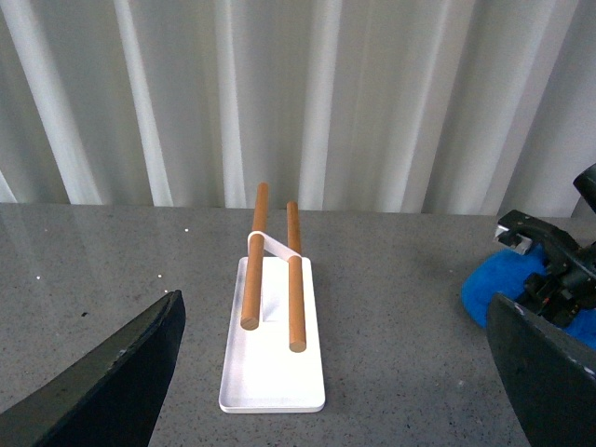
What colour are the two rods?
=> The two rods are brown.
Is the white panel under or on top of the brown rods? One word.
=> Under
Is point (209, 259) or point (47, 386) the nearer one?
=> Point (47, 386)
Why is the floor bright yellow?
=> It isn't; it's dark grey.
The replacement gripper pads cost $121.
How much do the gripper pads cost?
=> They cost $121.
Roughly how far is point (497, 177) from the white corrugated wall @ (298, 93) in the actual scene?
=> 40.5 centimetres
